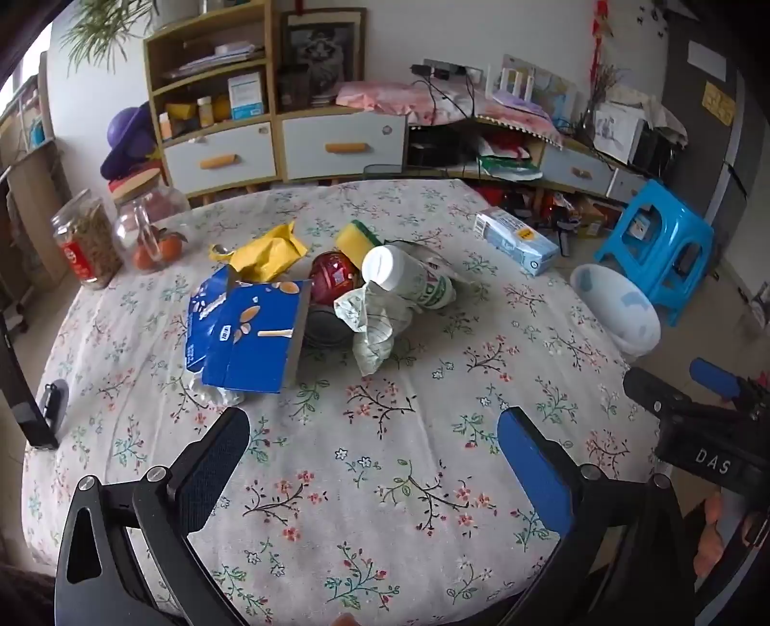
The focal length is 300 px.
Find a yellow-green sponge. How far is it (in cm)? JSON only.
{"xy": [359, 236], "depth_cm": 27.3}
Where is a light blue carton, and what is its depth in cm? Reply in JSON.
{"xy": [518, 236], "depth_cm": 36.7}
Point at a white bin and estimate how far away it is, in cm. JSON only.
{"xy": [619, 308], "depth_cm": 42.5}
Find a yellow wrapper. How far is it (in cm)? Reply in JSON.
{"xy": [267, 253], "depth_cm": 28.4}
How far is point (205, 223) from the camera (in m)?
0.446
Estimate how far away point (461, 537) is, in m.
0.173
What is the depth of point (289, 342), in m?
0.213
